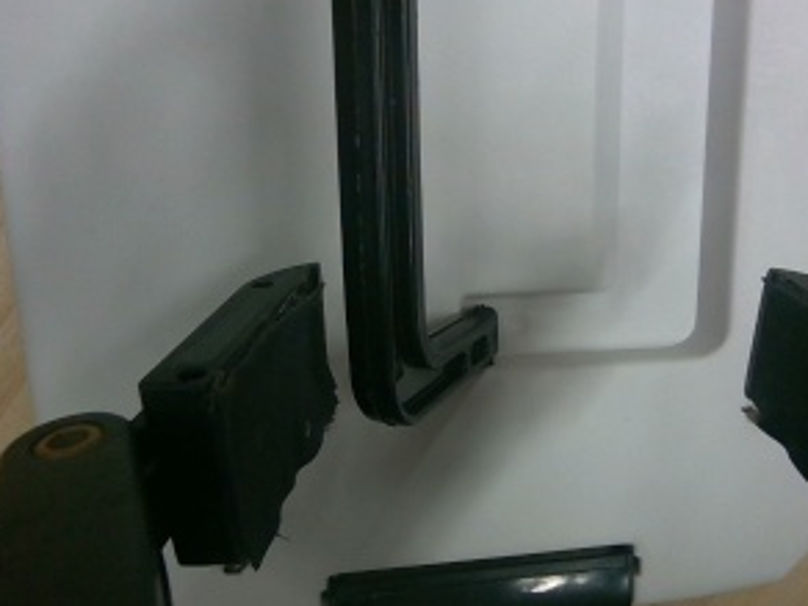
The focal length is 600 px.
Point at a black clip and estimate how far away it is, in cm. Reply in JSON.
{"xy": [480, 588], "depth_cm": 13.8}
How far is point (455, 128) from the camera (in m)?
0.125
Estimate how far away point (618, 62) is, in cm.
12.8
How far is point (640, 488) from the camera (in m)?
0.144
